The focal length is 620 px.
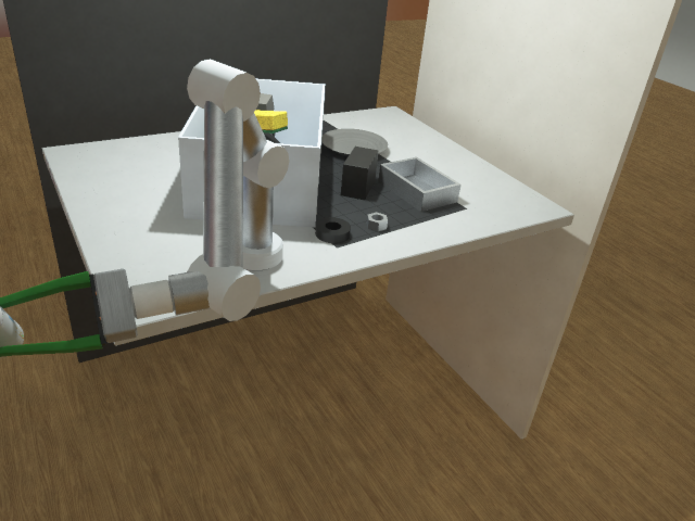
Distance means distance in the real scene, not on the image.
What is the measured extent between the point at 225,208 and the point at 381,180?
0.624m

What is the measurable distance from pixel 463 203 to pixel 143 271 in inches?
27.60

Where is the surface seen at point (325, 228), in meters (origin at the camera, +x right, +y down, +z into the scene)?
(-0.043, -0.062, 1.194)

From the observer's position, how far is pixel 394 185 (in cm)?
137.9

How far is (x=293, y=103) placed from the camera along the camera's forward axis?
1477 millimetres

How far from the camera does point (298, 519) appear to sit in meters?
1.549

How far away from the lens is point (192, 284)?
82.9 centimetres

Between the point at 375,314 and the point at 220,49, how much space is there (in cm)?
107.9

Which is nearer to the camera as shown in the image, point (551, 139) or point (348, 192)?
point (348, 192)

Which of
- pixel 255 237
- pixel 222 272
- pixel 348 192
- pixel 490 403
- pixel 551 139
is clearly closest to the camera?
pixel 222 272

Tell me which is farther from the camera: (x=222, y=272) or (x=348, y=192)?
(x=348, y=192)

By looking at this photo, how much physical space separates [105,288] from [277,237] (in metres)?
0.383

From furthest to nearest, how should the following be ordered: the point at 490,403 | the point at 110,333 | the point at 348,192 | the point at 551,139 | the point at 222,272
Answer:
the point at 490,403
the point at 551,139
the point at 348,192
the point at 222,272
the point at 110,333

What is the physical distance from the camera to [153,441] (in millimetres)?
1712

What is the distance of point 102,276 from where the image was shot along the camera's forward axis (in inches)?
31.57

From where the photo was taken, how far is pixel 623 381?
2.079m

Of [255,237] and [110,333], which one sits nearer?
[110,333]

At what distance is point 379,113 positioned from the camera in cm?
182.0

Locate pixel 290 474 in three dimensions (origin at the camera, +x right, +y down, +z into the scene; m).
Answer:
(-0.153, 0.576, 1.657)

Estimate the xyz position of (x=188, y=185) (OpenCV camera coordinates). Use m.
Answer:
(-0.304, -0.144, 1.179)

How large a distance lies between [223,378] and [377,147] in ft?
2.902

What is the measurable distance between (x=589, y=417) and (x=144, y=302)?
61.97 inches

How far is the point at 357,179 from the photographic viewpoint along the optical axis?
4.346 feet
